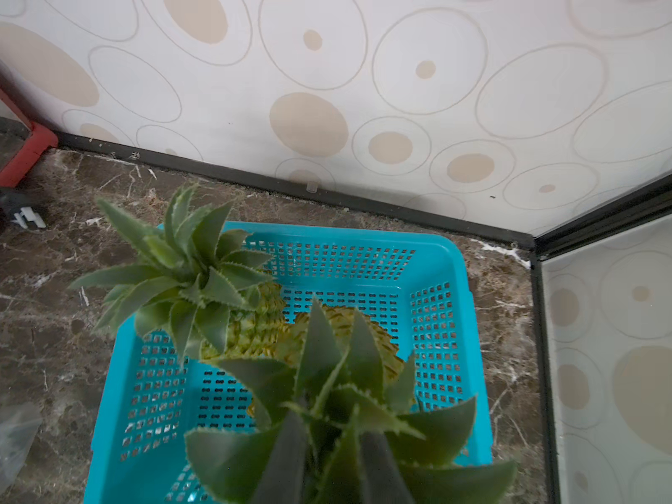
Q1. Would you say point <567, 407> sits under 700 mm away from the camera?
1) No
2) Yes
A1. 2)

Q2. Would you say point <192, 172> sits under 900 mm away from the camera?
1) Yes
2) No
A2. 1)

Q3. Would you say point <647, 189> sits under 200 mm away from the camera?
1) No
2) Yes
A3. 1)

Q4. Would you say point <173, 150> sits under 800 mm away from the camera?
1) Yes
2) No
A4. 1)

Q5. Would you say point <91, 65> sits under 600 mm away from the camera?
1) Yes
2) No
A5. 1)

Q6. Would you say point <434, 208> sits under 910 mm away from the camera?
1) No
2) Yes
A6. 2)

